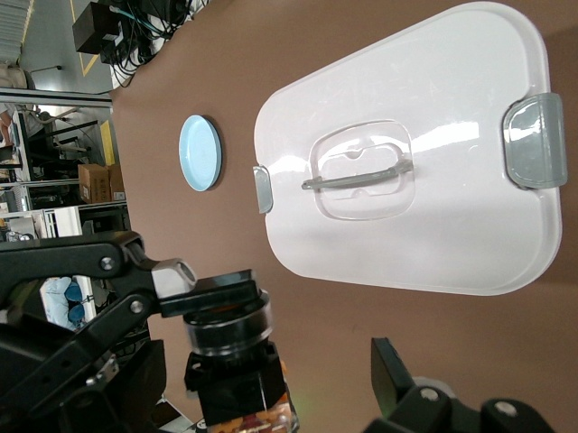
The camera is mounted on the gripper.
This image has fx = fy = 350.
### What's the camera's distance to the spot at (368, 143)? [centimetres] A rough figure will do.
35 centimetres.

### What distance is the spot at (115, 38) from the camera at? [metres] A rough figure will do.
1.08 metres.

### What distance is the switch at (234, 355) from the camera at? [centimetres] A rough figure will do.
17 centimetres.

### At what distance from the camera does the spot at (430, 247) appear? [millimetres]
319 millimetres.

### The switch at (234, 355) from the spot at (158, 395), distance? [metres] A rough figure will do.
0.04 metres.

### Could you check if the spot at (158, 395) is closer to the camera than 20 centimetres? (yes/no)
Yes.

